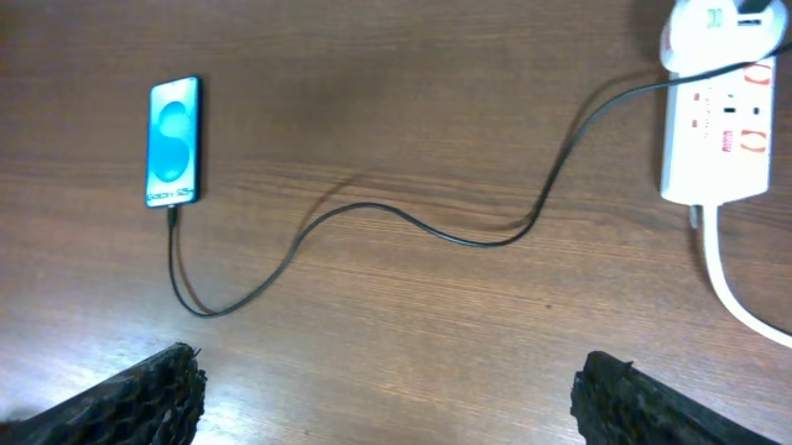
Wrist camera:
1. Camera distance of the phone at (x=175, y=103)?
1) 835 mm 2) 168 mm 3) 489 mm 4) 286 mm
3)
